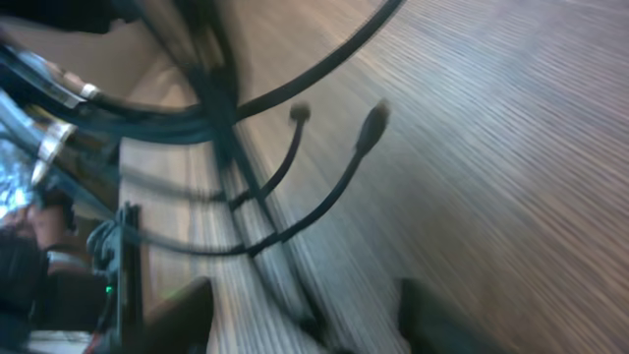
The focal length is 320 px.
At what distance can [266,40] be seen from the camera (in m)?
0.401

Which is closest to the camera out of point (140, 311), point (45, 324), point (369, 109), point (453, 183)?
point (453, 183)

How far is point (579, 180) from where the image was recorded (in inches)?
5.99

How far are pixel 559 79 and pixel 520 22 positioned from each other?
51 mm

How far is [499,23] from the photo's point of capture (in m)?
0.208

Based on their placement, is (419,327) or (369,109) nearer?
(419,327)

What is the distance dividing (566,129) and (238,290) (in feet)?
0.830

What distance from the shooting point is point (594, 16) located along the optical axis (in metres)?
0.174

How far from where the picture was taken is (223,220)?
320 millimetres

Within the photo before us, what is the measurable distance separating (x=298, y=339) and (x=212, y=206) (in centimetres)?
17.7

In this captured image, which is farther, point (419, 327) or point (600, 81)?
point (600, 81)

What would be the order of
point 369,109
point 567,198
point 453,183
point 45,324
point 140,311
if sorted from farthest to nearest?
1. point 140,311
2. point 45,324
3. point 369,109
4. point 453,183
5. point 567,198

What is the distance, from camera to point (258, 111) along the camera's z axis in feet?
1.159

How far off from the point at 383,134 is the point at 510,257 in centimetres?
11.4

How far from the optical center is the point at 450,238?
7.05 inches

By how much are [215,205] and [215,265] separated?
6.5 centimetres

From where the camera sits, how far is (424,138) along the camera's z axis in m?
0.213

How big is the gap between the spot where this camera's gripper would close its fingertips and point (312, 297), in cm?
13.7

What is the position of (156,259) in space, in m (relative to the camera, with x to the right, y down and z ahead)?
(-0.184, 0.099, 0.376)

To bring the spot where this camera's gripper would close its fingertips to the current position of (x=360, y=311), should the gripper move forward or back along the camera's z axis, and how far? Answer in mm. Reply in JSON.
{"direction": "forward", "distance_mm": 102}

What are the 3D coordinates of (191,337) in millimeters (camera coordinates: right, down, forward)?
(-27, 36, 71)

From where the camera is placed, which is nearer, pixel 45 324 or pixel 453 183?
pixel 453 183

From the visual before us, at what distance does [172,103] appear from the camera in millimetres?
532

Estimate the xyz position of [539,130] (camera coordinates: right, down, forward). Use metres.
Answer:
(0.123, -0.025, 0.171)

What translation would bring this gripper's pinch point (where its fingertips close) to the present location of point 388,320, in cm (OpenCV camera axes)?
(4.5, 4.9, 9.0)

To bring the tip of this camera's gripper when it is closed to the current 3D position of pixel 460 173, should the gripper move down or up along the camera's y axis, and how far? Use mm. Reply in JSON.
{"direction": "up", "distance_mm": 36}

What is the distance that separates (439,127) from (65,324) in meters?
0.393
